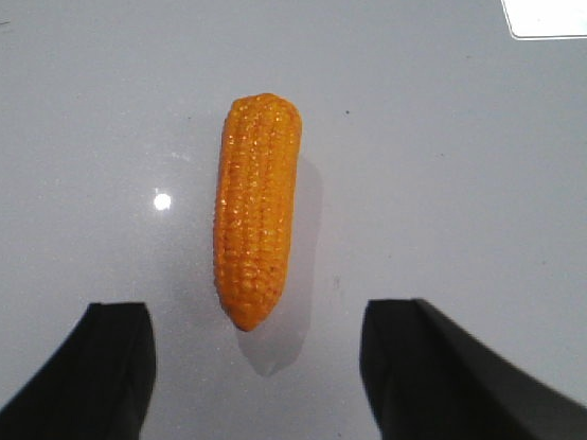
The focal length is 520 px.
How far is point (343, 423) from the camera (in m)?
0.25
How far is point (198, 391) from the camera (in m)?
0.26
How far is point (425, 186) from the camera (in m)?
0.31
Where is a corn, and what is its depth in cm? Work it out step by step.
Pixel: (263, 124)
Opposite edges: (242, 329), (265, 93)
Span in the image = √((265 - 242)² + (329 - 93)²) = 237 px
True span ≈ 13.3 cm
Depth = focal length · true span / span in the image = 520 · 13.3 / 237 = 29.2 cm
